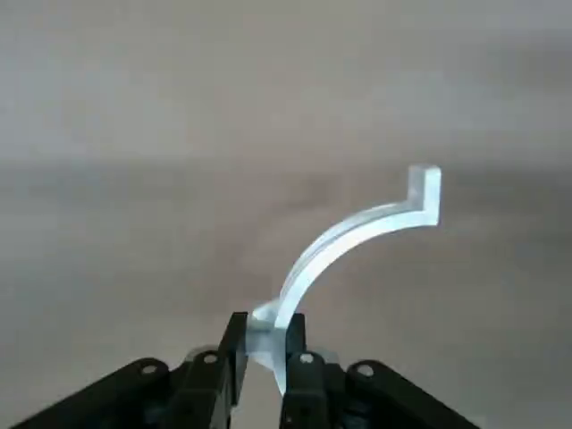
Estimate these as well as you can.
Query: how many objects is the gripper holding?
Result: it's holding one object.
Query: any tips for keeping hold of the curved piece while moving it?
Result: keep the grip firm and move slowly
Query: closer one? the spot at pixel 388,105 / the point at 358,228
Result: The point at 358,228.
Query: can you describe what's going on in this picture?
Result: a black two-fingered gripper is holding a curved, pale silvery-white piece with a squared-off end. the background is a blurry brownish-grey surface with nothing else clearly visible on it.
